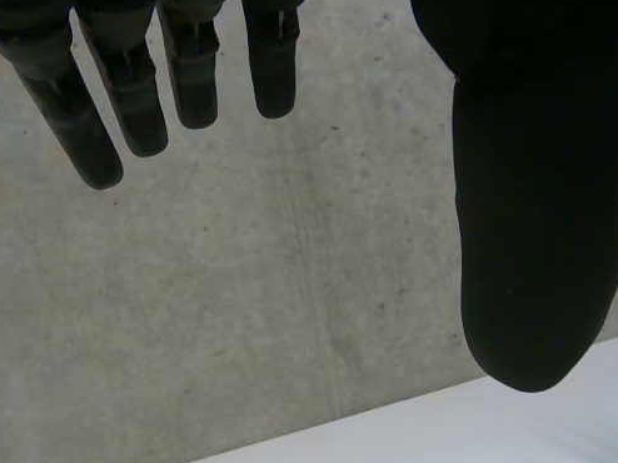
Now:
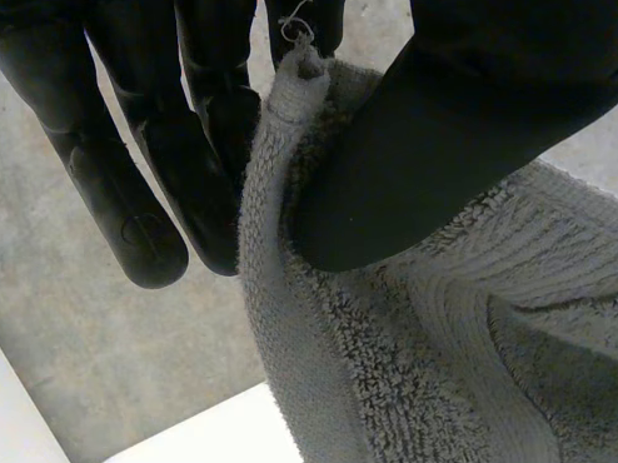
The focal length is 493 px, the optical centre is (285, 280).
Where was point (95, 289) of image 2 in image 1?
[1, 347]
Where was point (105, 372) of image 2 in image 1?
out of view
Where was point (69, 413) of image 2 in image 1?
out of view
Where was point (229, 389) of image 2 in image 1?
out of view
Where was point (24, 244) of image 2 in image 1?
out of view
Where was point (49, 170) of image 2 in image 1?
out of view
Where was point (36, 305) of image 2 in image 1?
out of view
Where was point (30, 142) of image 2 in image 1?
out of view
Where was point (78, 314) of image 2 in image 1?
out of view
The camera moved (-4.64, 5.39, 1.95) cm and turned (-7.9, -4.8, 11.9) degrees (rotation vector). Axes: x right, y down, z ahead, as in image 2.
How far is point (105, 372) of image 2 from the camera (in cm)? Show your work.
Match in image 1: out of view, so can't triangulate
Estimated depth: about 67.0 cm
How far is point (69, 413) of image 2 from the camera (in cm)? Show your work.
Match in image 1: out of view, so can't triangulate
Estimated depth: about 67.1 cm
